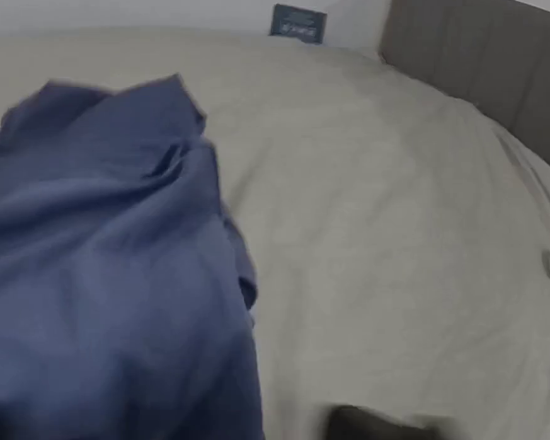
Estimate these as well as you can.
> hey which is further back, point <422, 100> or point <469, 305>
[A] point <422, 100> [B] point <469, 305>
[A]
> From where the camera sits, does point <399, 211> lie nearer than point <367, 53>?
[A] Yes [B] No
[A]
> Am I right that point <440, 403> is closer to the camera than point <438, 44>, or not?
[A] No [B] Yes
[B]
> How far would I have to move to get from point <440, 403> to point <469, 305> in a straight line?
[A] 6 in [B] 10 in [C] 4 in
[C]
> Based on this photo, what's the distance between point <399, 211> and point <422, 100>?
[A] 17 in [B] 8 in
[A]
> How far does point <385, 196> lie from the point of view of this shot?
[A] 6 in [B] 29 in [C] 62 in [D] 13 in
[D]
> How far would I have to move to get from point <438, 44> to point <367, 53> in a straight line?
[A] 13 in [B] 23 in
[A]
